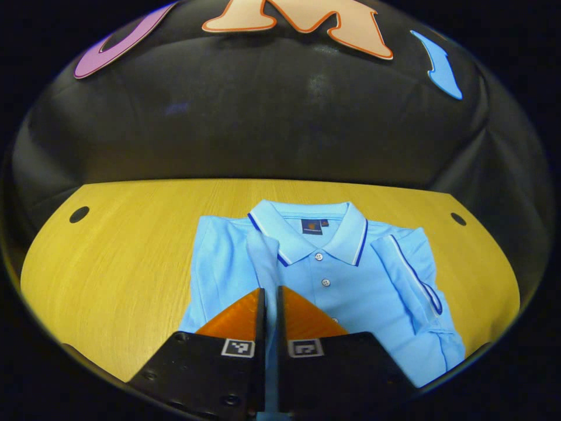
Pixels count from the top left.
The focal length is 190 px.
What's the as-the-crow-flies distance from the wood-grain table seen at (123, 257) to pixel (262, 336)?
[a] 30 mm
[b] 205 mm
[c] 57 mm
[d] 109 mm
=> [b] 205 mm
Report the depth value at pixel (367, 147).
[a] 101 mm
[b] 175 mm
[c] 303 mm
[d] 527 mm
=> [c] 303 mm
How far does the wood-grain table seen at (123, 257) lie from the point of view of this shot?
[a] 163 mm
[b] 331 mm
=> [a] 163 mm
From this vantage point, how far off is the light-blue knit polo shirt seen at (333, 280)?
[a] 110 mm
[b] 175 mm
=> [b] 175 mm
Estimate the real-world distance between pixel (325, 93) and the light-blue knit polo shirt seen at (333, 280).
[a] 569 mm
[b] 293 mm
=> [b] 293 mm
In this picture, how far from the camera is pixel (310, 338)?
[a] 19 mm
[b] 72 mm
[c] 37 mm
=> [b] 72 mm
